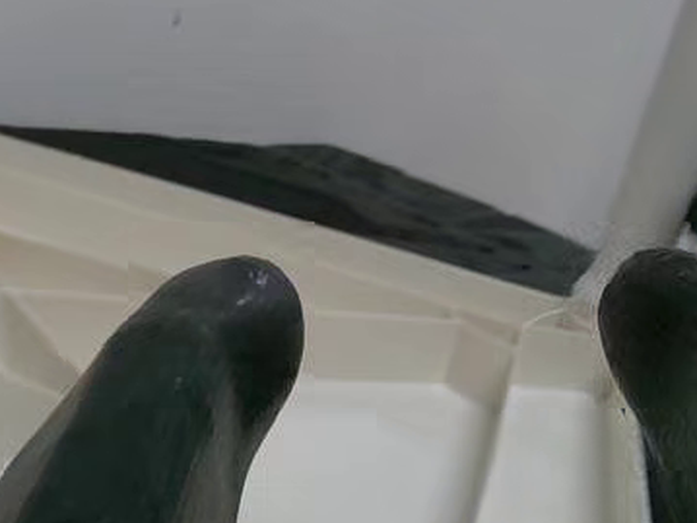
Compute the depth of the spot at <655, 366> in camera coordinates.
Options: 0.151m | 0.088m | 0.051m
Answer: 0.088m
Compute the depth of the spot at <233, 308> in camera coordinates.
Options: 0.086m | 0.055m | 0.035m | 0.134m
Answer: 0.086m
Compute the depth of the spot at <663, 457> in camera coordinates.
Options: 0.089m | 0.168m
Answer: 0.089m
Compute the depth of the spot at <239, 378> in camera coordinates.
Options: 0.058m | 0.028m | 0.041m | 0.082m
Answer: 0.082m
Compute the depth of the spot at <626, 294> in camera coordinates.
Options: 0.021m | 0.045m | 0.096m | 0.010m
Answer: 0.096m
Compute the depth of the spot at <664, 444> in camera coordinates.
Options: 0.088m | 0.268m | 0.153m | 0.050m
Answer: 0.088m
